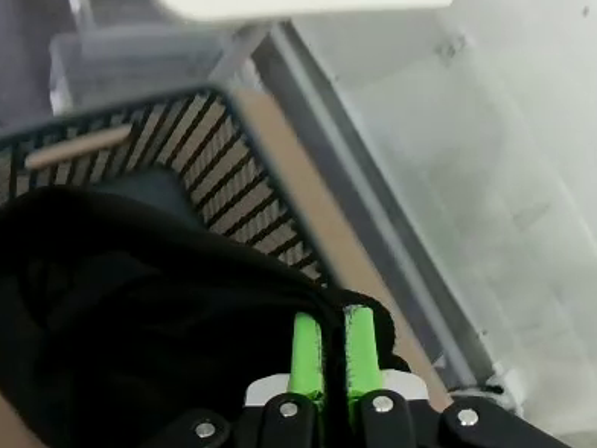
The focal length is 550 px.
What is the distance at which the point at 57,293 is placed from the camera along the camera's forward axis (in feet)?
0.607

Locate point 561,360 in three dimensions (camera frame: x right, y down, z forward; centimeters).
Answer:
(79.1, 43.3, 151.9)

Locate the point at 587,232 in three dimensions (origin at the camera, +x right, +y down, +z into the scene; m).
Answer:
(0.774, 0.036, 1.345)

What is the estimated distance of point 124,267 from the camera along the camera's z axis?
7.25 inches

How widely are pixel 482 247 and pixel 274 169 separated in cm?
136.0

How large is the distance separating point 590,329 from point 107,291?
61.40 inches

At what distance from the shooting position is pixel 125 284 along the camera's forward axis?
7.12 inches

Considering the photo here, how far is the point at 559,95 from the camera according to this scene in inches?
50.51

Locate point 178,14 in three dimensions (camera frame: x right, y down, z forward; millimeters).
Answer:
(-136, -231, 574)

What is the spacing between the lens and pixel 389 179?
1.797 meters

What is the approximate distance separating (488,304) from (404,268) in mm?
300

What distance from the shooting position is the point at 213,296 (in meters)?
0.175

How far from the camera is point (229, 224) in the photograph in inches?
17.70

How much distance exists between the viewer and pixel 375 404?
0.339 ft

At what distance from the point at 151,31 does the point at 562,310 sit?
1.418 m

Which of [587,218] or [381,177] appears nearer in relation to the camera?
[587,218]

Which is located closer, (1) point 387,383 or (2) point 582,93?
(1) point 387,383

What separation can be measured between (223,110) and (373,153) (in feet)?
4.740

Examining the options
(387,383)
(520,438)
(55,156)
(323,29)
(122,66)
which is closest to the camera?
(520,438)

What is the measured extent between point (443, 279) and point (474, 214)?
0.266 m

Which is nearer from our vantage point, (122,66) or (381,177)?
(122,66)

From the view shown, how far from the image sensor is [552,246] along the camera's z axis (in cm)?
143.7

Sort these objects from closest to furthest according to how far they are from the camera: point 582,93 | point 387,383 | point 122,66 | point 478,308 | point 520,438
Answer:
1. point 520,438
2. point 387,383
3. point 582,93
4. point 122,66
5. point 478,308
